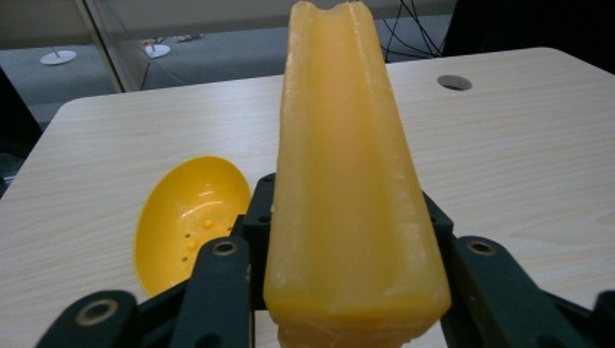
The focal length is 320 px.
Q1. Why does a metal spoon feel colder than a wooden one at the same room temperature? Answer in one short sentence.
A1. Metal conducts heat away from your hand faster than wood does.

Q2. How far away does the yellow oval dish at 192,213 sit from the point where this was shot (centimeters)? Answer in a sentence.
A2. The camera sees the yellow oval dish at 192,213 at a depth of 24.7 centimeters.

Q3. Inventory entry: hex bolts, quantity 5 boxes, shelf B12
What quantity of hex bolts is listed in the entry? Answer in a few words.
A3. 5 boxes

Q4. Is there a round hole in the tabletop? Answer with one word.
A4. Yes

Q5. How far off is the spot at pixel 528,61 from whoever took this picture (centimeters)? Answer in a sentence.
A5. The depth at the spot at pixel 528,61 is 55.7 centimeters.

Q6. how far past the spot at pixel 441,192 is the spot at pixel 242,44, depth-wise
Give it in centimeters. Answer in a sentence.
A6. How much farther the spot at pixel 242,44 is than the spot at pixel 441,192 from the camera: 171.3 centimeters.

Q7. Does the gap between the lens and the spot at pixel 186,116 exceed 30 centimeters? True or false?
A7. True.

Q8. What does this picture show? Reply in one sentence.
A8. A black gripper holds a long, yellowish, waxy-looking object with a groove along it above a pale wood-look table, with a yellow oval dish to the left.

